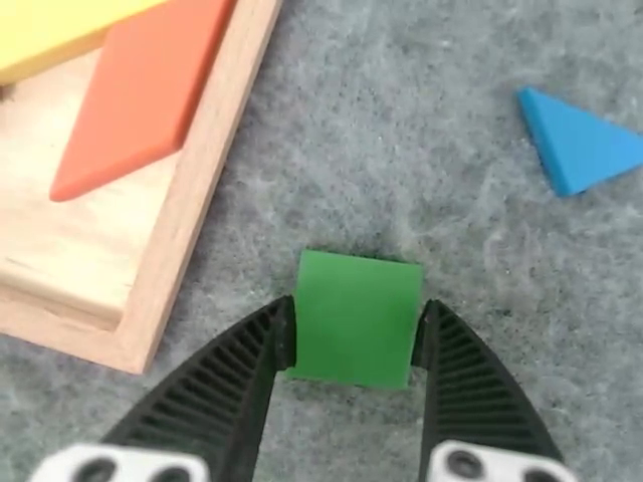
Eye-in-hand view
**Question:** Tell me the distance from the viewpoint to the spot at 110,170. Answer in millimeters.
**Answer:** 127 mm

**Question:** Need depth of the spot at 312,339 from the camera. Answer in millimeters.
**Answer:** 128 mm

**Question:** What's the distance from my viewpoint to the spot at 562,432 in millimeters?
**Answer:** 145 mm

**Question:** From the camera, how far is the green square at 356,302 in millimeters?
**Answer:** 129 mm

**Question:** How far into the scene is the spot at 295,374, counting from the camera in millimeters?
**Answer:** 128 mm

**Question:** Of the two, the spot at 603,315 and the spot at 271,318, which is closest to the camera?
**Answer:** The spot at 271,318

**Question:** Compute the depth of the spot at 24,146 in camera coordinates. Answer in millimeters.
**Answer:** 132 mm

